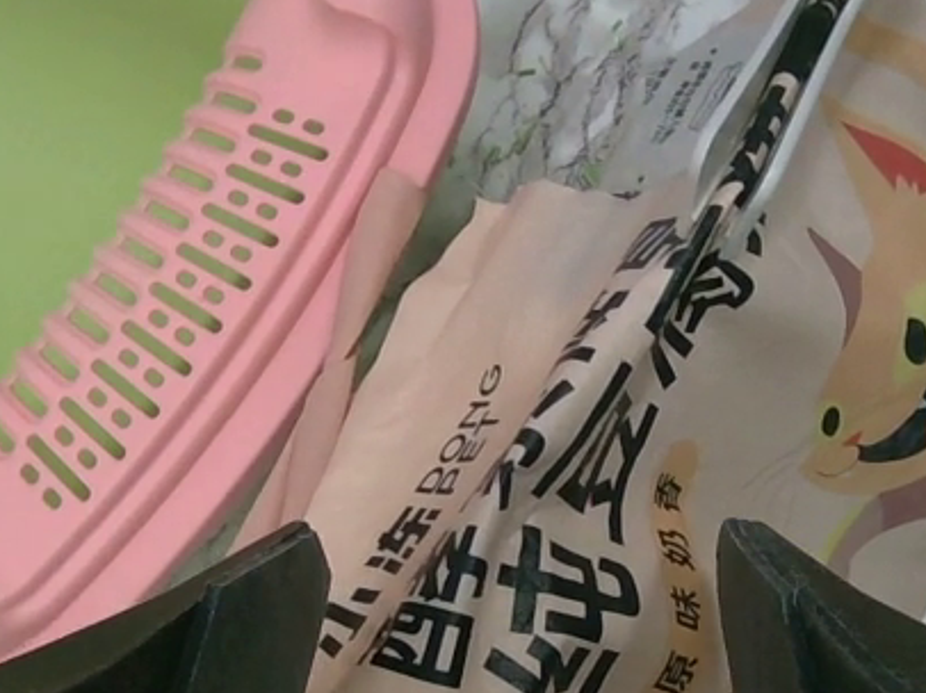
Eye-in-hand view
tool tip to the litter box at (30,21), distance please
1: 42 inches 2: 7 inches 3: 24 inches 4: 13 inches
4: 13 inches

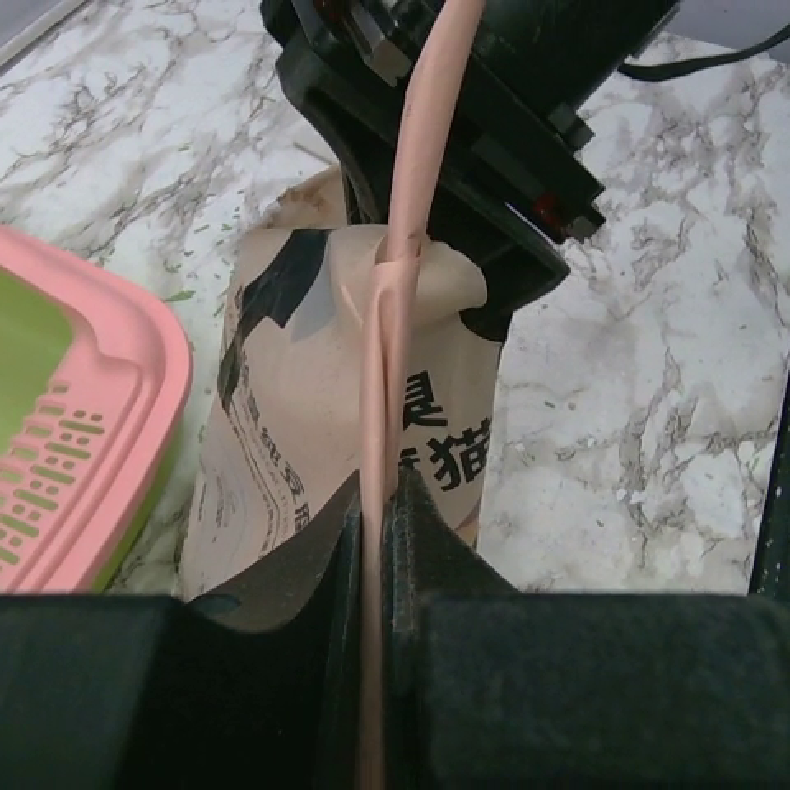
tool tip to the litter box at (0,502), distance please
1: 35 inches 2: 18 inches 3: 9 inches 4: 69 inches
3: 9 inches

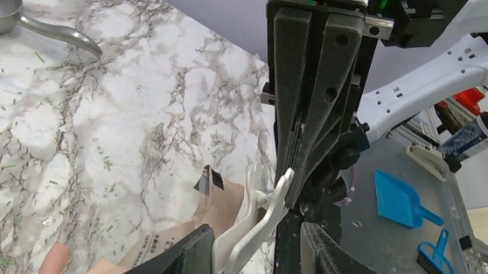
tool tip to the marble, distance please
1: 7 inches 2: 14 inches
2: 14 inches

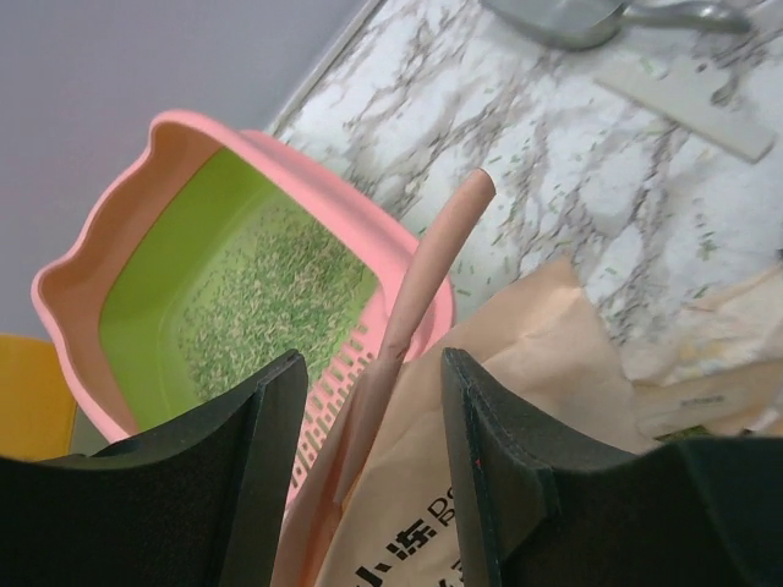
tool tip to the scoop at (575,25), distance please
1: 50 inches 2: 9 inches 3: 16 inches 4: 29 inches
3: 16 inches

